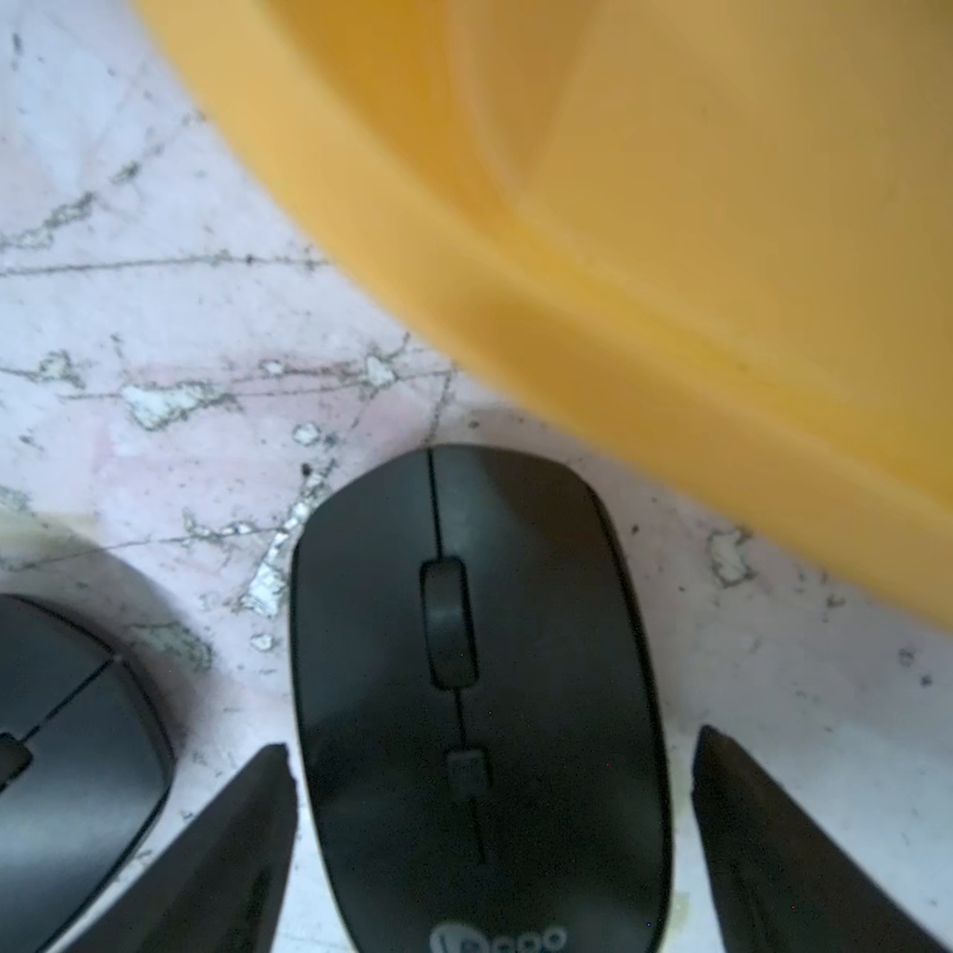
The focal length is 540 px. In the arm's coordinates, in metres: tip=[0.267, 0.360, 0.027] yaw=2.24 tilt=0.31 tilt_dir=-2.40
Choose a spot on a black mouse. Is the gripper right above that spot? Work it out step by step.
Black mouse: pixel (463, 643)
Going straight down, the gripper lands at: (494, 776)
Offset right in the picture ≈ -0.005 m
Offset up in the picture ≈ 0.027 m
Picture right, in the arm's axes = (cos(yaw), sin(yaw)) = (cos(2.24), sin(2.24)) = (-0.620, 0.784)
Picture up, in the arm's axes = (-sin(yaw), cos(yaw)) = (-0.784, -0.620)
Move = offset right * picture right + offset up * picture up = -0.005 * (-0.620, 0.784) + 0.027 * (-0.784, -0.620) = (-0.018, -0.021) m
New position = tip + move = (0.267, 0.360) + (-0.018, -0.021) = (0.249, 0.339) m
Distance to move = sqrt((-0.018)^2 + (-0.021)^2) = 0.028 m
Lined up (within 0.02 m)? 0.028 >= 0.02, so no
